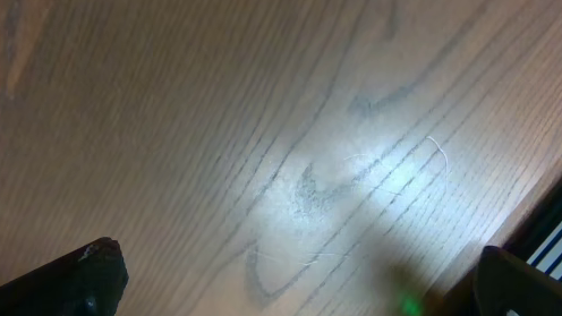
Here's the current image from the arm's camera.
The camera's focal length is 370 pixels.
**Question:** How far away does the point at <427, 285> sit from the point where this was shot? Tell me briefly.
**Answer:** Approximately 31.7 centimeters.

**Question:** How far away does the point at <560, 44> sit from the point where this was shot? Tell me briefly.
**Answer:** Approximately 24.9 centimeters.

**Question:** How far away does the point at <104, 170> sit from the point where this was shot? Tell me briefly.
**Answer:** Approximately 23.5 centimeters.

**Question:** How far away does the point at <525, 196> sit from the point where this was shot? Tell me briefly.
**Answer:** Approximately 29.7 centimeters.

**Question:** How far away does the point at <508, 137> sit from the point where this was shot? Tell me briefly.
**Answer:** Approximately 27.2 centimeters.

